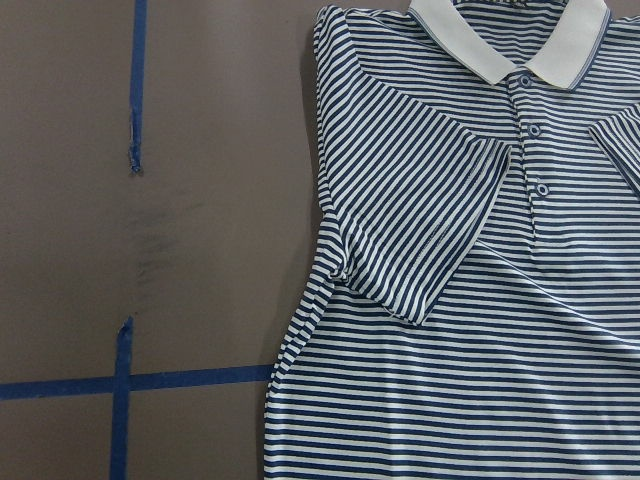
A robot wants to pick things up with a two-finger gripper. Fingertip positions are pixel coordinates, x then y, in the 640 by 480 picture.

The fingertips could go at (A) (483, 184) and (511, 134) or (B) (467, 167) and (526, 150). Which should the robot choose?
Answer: B

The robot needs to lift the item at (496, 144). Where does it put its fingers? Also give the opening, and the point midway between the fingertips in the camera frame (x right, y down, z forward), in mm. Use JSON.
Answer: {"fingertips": [[478, 159], [516, 153]], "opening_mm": 32, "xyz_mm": [139, -68, 364]}

